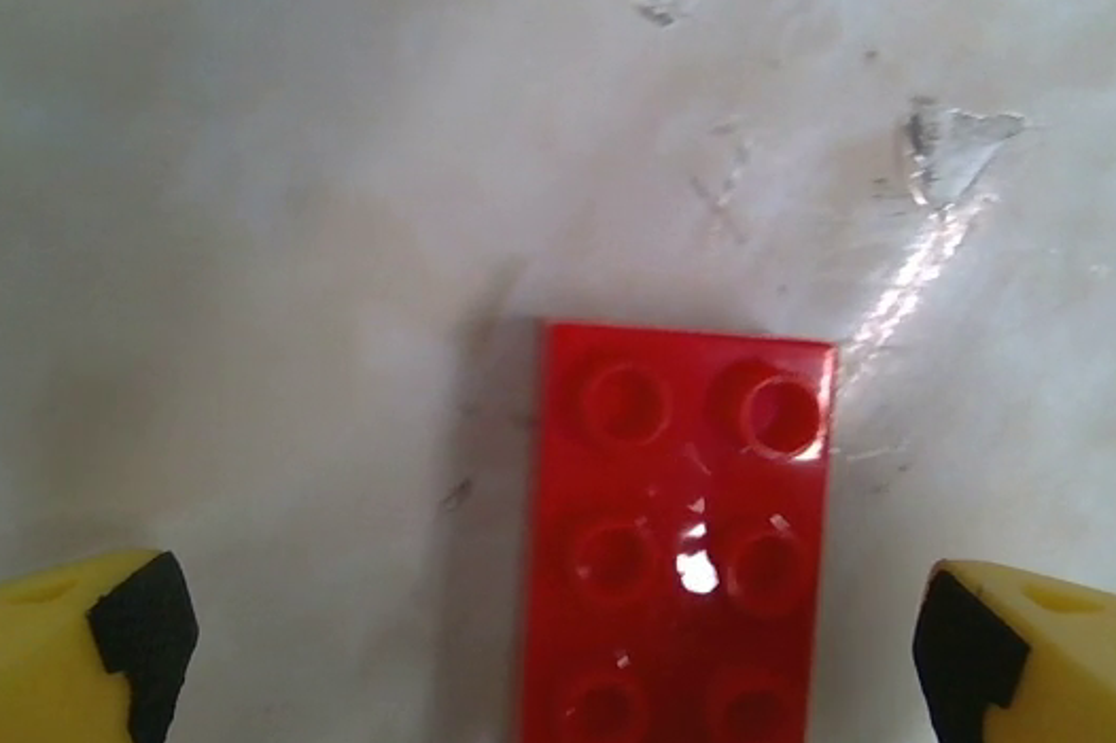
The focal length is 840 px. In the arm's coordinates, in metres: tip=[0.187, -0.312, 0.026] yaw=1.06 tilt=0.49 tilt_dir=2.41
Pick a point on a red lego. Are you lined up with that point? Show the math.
Red lego: at (682, 455)
Going straight down, the gripper lands at: (551, 598)
Offset right in the image ~ 0.014 m
Offset up in the image ~ 0.017 m
Image right, in the arm's axes = (cos(yaw), sin(yaw)) = (cos(1.06), sin(1.06)) = (0.489, 0.872)
Image up, in the arm's axes = (-sin(yaw), cos(yaw)) = (-0.872, 0.489)
Move = offset right * image right + offset up * image up = 0.014 * (0.489, 0.872) + 0.017 * (-0.872, 0.489) = (-0.008, 0.021) m
New position = tip + move = (0.187, -0.312) + (-0.008, 0.021) = (0.179, -0.291) m
Distance to move = sqrt((-0.008)**2 + 0.021**2) = 0.022 m
Lined up (within 0.02 m)? 0.022 >= 0.02, so no
